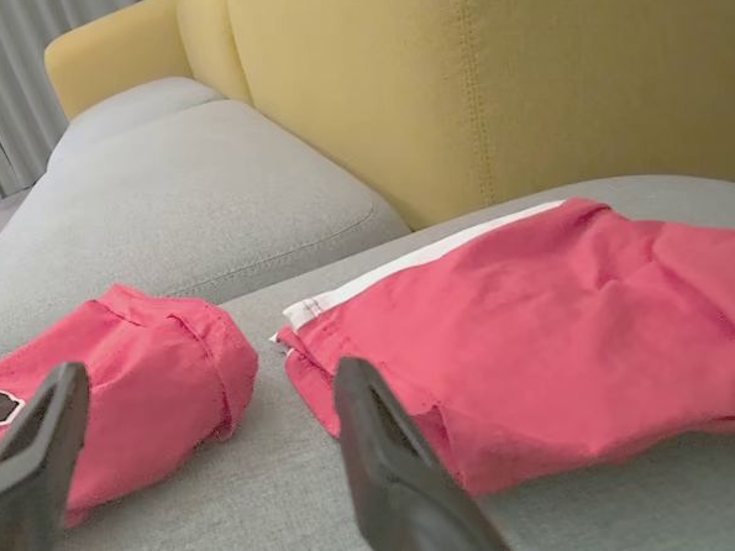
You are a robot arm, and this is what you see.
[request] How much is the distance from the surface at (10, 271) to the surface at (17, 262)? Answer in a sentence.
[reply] I get 19mm.
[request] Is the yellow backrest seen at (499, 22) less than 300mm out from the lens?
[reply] no
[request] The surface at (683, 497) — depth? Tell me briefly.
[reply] Roughly 212mm.
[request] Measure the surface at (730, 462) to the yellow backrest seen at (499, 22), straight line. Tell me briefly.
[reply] approx 426mm
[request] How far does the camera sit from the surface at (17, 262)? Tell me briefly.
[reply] Depth: 675mm.
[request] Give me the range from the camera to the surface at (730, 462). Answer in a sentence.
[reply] I'd estimate 223mm.
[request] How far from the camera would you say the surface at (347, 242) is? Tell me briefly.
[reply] About 613mm.
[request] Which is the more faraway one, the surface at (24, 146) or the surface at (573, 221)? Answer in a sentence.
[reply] The surface at (24, 146) lies farther out.
